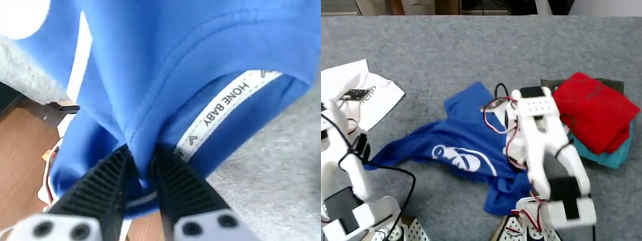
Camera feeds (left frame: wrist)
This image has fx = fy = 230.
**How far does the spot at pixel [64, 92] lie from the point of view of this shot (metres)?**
About 0.199 m

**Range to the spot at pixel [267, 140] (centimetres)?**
About 16.8 cm

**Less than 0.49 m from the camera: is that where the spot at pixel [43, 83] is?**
Yes

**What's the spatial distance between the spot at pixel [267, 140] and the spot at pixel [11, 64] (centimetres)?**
About 21.2 cm

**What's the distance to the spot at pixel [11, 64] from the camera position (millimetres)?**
About 189 mm

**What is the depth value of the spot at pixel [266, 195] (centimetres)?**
About 22.3 cm

